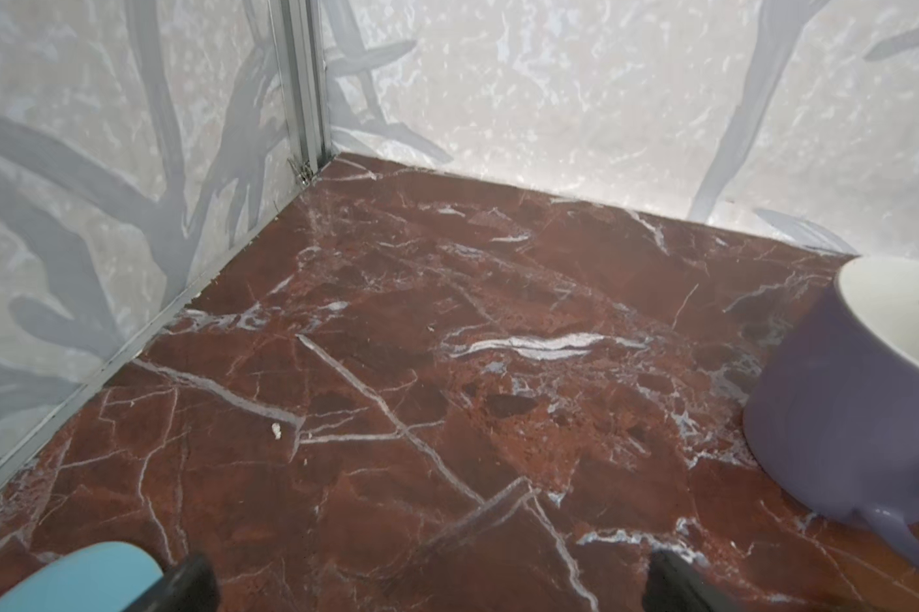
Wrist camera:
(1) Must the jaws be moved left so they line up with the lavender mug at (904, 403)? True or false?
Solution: false
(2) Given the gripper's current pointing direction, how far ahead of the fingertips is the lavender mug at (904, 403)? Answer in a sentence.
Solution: Along the tool axis, the lavender mug at (904, 403) sits beyond the tool tip by 0.067 metres.
